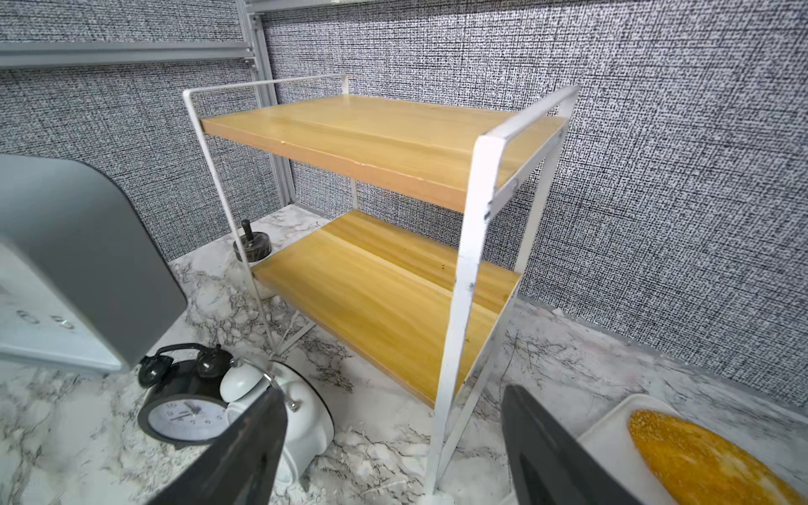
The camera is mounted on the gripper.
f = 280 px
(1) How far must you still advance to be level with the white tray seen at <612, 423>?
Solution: 17.1 centimetres
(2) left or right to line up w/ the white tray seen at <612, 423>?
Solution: right
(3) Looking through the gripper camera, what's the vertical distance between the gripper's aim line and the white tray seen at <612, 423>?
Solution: 27.0 centimetres down
